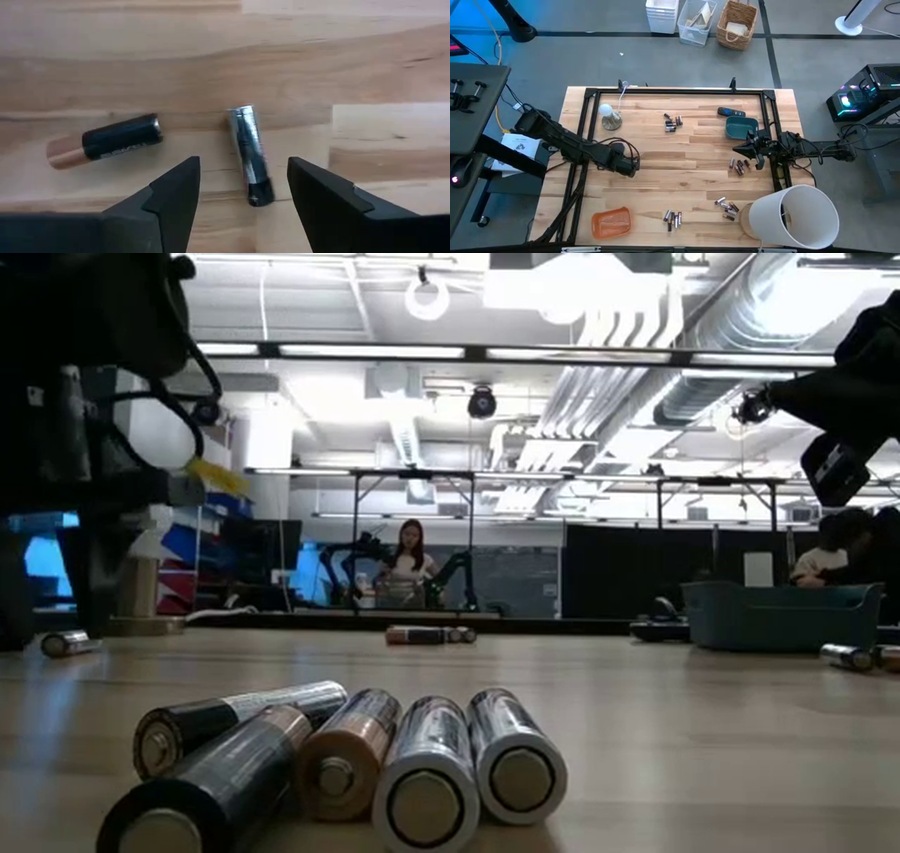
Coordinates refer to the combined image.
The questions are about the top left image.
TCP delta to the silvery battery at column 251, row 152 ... 0.002 meters to the right, 0.008 meters up, 0.000 meters forward
